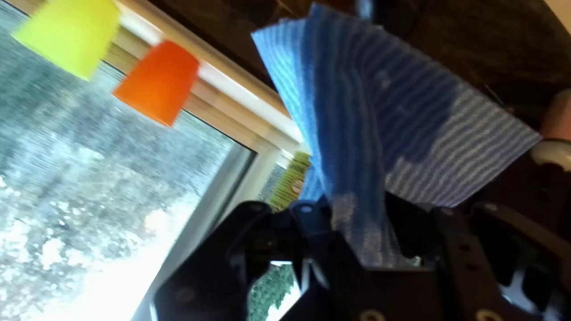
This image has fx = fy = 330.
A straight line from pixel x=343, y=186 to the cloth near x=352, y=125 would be 0.03m long.
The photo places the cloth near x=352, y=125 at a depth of 0.14m.
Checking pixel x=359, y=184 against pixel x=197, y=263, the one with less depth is pixel x=197, y=263.
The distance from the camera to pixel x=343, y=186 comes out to 0.13m.
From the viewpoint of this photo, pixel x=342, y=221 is 0.13m away.
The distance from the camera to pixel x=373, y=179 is 0.13m.
